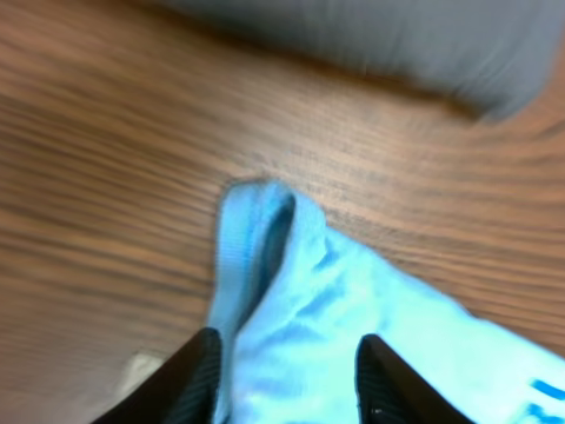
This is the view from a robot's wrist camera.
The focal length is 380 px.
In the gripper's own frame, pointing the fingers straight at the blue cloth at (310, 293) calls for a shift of 8 mm to the right and 28 mm down.
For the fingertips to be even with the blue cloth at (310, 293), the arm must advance 57 mm.
